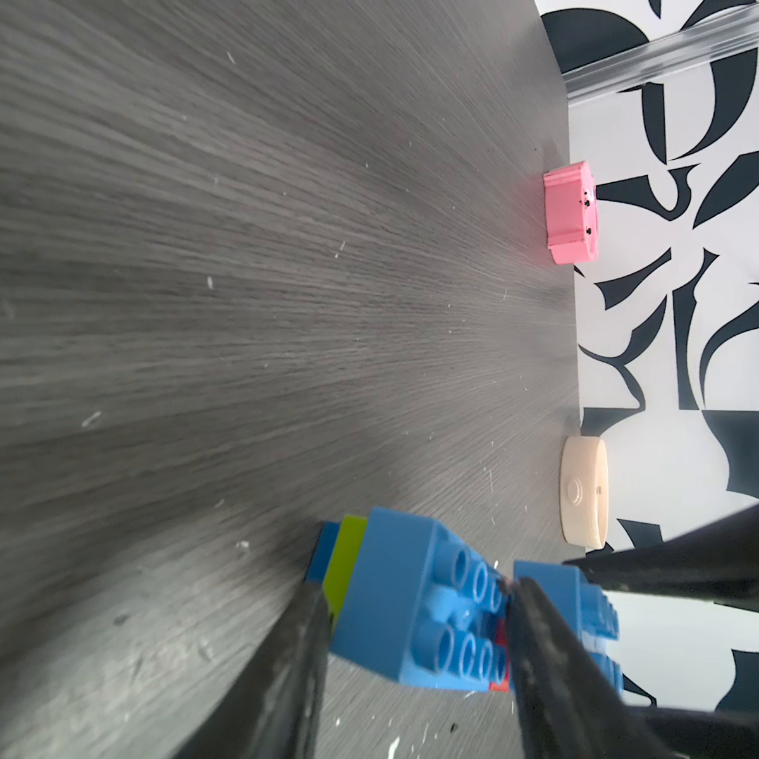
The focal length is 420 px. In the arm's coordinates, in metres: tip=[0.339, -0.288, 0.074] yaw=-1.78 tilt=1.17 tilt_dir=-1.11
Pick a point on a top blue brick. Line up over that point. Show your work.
Top blue brick: at (422, 612)
Spot straight below the gripper: (411, 605)
Error right in the picture ≈ -0.010 m, ignoring height (the point only appears right of the landing spot because of the viewpoint)
Error up in the picture ≈ 0.004 m
Picture right, in the arm's axes = (cos(yaw), sin(yaw)) = (cos(-1.78), sin(-1.78)) = (-0.208, -0.978)
Picture up, in the arm's axes = (-sin(yaw), cos(yaw)) = (0.978, -0.208)
Move = error right × picture right + error up × picture up = -0.010 × (-0.208, -0.978) + 0.004 × (0.978, -0.208) = (0.006, 0.009) m
Target = tip + move = (0.339, -0.288) + (0.006, 0.009) = (0.345, -0.279) m
Distance to move = √(0.006² + 0.009²) = 0.011 m
Lined up to begin with (within 0.02 m)? 0.011 < 0.02, so yes
